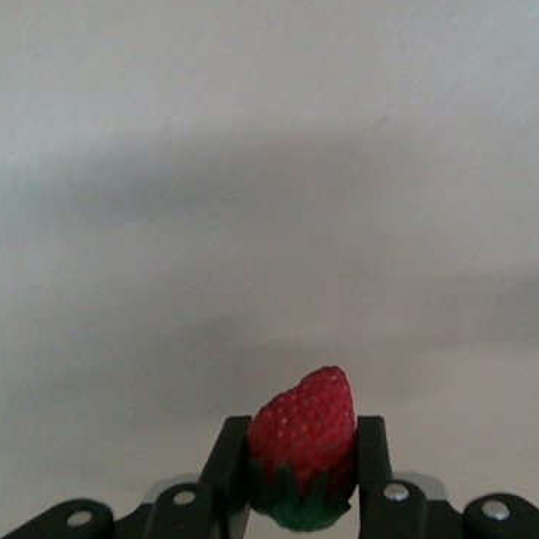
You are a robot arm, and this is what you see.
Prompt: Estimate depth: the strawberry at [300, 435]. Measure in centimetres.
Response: Approximately 13.6 cm

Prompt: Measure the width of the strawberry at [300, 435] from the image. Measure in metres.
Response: Approximately 0.025 m

